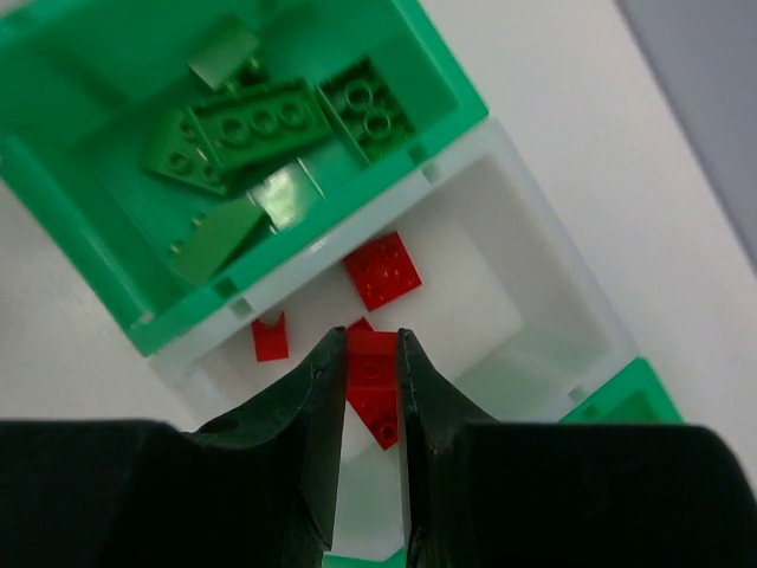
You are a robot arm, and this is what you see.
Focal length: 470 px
Q: Shove the red lego at (x=382, y=271) away from the green brick at (x=266, y=123): does it go left or right in this picture?
A: Right.
Q: Putting the red lego at (x=382, y=271) and the green brick at (x=266, y=123) in a lunchbox without changing their sideways order in the image, on which side does the red lego at (x=382, y=271) end up: right or left?
A: Right.
